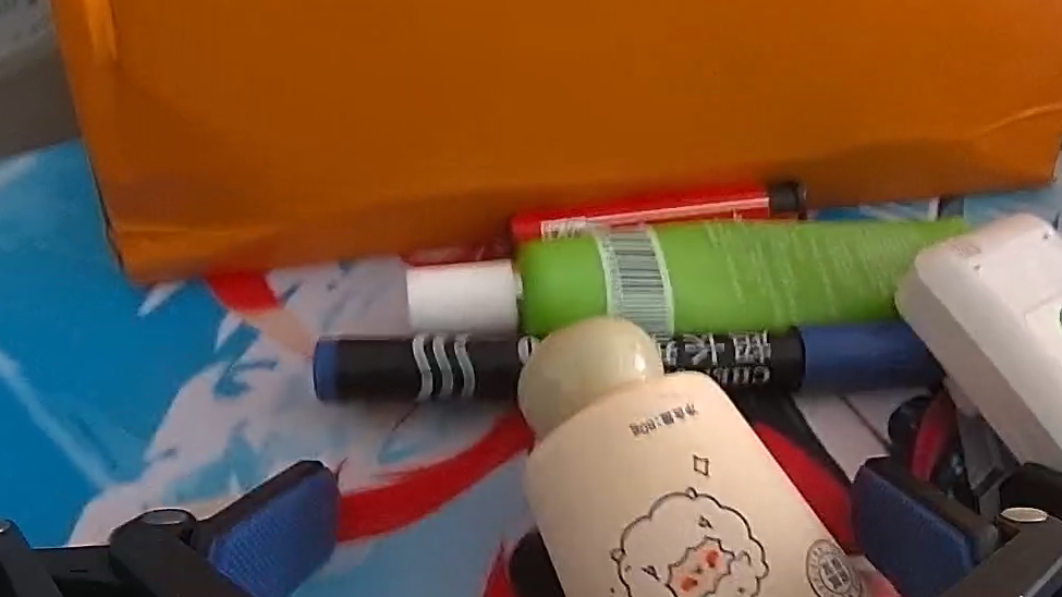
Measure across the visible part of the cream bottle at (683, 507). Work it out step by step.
Physical size ≈ 4.1 cm
Opposite edges: (566, 594), (765, 447)
Size in pixels = √((765 − 566)² + (594 − 447)²) = 247 px
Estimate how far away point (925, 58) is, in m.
0.199
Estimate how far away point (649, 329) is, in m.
0.177
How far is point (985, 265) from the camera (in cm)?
17.1
